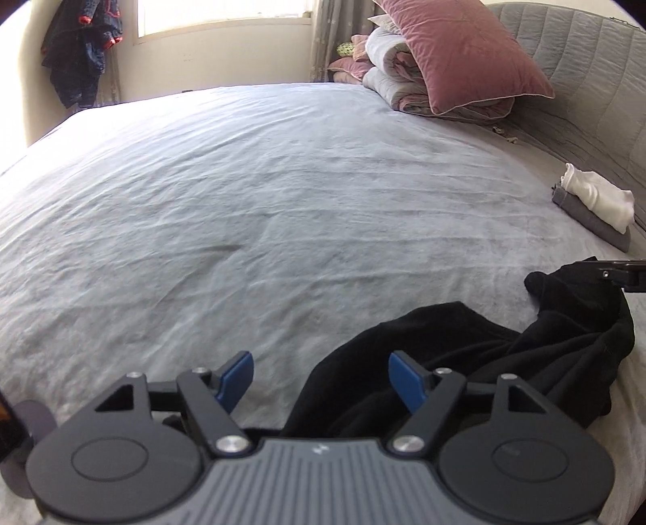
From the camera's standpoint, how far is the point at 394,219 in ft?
1.127

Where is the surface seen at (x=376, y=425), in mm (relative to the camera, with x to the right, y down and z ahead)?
(30, 76, 149)

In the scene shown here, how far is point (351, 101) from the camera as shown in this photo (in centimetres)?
89.2

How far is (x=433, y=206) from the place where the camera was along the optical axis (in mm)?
379

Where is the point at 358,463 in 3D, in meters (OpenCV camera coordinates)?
(0.008, 0.036, 0.053)

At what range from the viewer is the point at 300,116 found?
682mm

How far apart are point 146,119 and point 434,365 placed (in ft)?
3.300

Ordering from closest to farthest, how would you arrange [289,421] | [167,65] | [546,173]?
1. [289,421]
2. [546,173]
3. [167,65]

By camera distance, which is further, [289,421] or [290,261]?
[290,261]

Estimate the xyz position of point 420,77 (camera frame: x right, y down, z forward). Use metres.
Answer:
(0.326, -0.676, 0.776)

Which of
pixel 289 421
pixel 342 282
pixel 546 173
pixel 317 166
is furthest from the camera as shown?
pixel 546 173

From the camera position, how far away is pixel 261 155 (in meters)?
0.466

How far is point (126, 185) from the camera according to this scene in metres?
0.385

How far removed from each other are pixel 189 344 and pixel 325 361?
100mm

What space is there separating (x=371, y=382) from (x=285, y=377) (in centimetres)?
5.6

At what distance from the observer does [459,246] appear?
31.2 cm

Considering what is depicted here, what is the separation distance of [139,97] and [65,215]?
229.8 centimetres

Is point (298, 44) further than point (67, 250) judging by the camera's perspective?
Yes

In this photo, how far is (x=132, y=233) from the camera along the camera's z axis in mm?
296

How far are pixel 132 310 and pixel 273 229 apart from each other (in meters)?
0.163

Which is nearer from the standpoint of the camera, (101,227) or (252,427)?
(252,427)

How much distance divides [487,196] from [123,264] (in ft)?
1.689

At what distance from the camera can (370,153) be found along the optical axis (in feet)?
1.655
